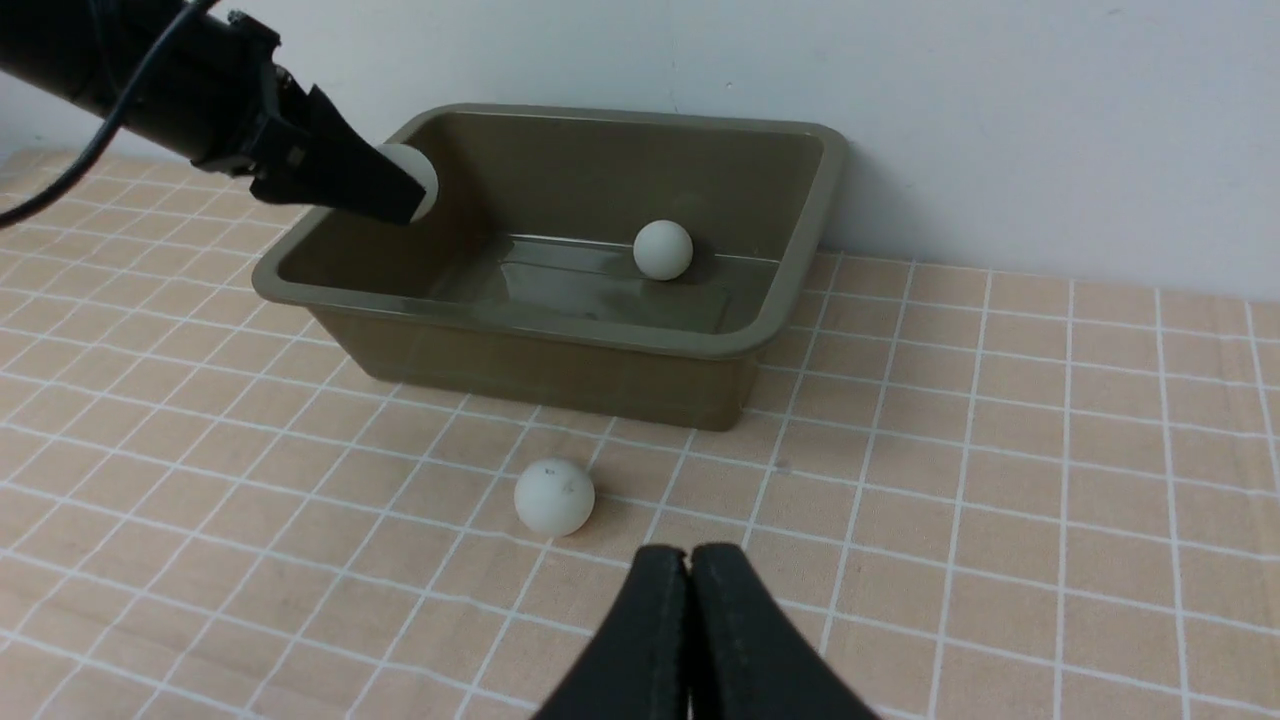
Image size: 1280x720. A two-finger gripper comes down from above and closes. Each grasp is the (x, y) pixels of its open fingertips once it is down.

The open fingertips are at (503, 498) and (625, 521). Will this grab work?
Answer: Yes

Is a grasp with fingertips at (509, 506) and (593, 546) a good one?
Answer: Yes

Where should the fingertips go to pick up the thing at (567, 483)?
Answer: [[491, 512], [630, 519]]

